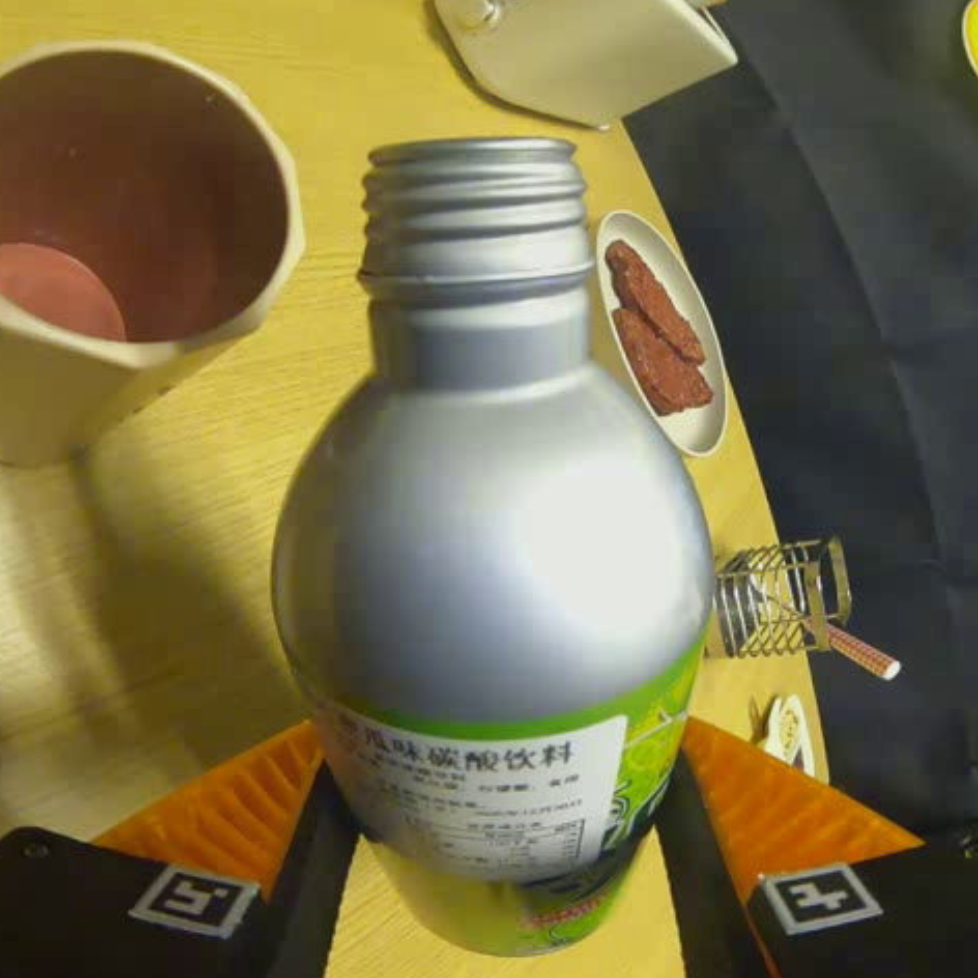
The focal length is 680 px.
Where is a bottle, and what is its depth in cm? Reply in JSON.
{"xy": [494, 552], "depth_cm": 7.2}
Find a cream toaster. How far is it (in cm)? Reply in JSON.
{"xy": [583, 13], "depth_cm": 34.4}
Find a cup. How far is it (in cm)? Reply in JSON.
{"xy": [106, 251], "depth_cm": 18.4}
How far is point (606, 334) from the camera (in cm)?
40.7
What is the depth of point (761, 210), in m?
0.688
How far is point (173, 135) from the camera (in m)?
0.147
